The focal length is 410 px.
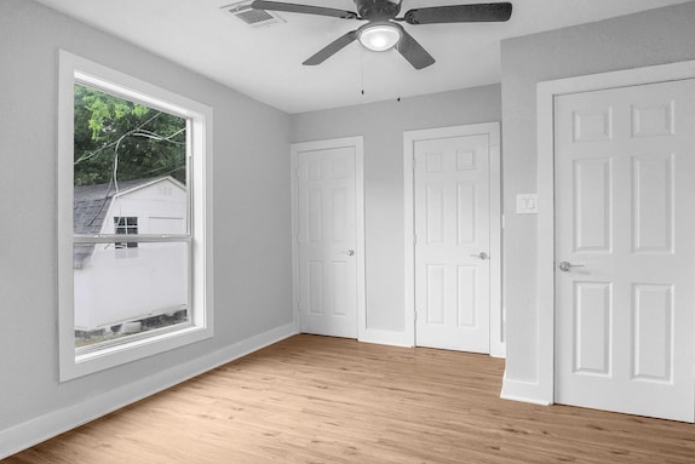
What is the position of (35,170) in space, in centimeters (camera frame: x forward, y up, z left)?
(237, 36, 180)

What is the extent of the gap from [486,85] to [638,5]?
1448 millimetres

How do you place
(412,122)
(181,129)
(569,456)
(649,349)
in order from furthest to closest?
1. (412,122)
2. (181,129)
3. (649,349)
4. (569,456)

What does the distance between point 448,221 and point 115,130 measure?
2.95 meters

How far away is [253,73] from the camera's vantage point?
3490mm

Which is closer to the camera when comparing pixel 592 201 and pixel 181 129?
pixel 592 201

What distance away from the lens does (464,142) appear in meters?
3.99

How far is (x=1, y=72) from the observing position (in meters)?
2.22

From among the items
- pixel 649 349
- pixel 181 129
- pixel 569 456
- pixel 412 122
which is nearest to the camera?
pixel 569 456

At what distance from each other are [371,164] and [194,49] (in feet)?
6.76

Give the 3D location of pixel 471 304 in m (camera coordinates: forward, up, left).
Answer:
(3.98, -0.70, -1.20)

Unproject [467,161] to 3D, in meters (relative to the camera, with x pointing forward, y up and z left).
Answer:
(3.98, 0.68, -1.17)

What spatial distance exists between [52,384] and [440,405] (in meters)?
2.42

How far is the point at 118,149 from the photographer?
2.97 metres

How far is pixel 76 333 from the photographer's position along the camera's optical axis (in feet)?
8.81

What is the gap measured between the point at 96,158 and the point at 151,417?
177cm

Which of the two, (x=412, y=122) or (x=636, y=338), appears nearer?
(x=636, y=338)

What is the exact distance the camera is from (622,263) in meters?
2.65

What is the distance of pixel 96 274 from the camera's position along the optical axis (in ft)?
9.21

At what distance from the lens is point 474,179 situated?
3.95 m

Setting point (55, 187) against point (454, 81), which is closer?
point (55, 187)

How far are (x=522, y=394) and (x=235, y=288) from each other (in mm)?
2570

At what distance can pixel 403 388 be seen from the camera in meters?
3.10
